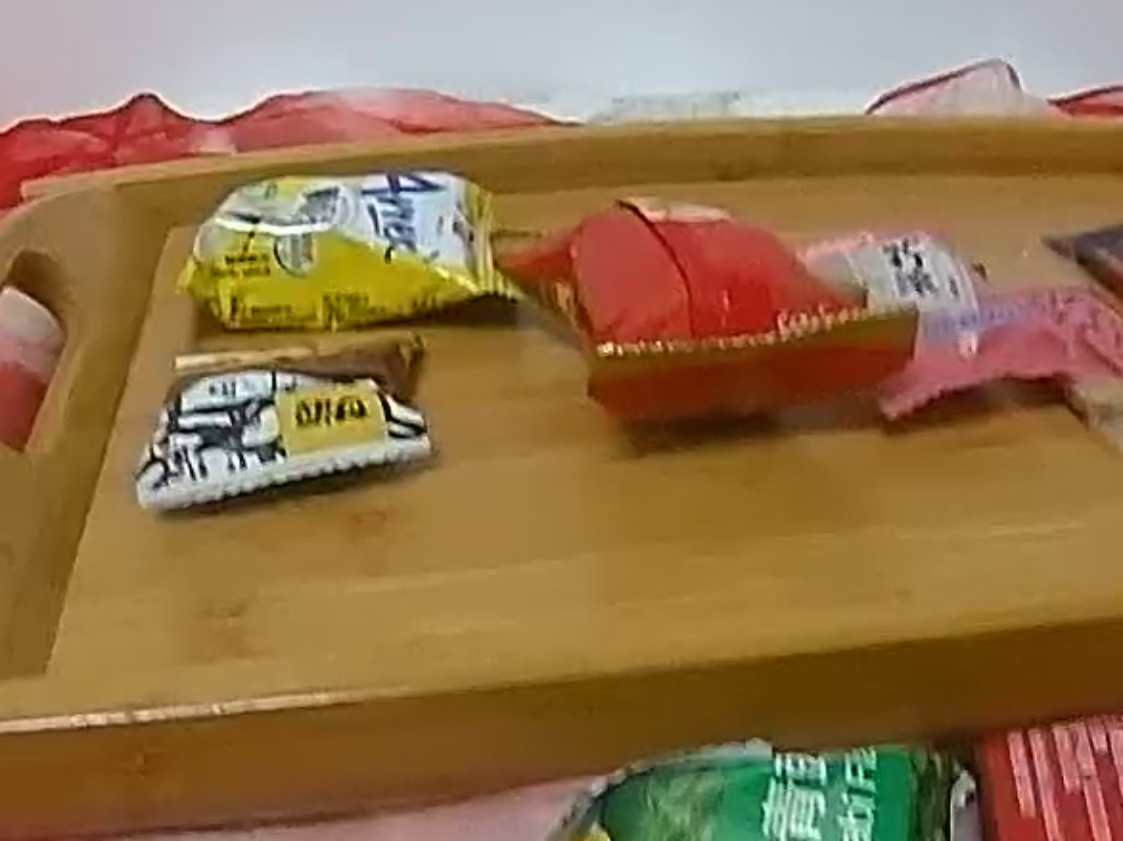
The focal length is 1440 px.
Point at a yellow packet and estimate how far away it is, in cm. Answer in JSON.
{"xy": [294, 248], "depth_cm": 32.7}
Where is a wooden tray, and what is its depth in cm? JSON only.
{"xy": [539, 543], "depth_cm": 25.4}
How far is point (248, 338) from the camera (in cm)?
33.7
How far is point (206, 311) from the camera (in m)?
0.352
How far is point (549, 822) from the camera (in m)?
0.203
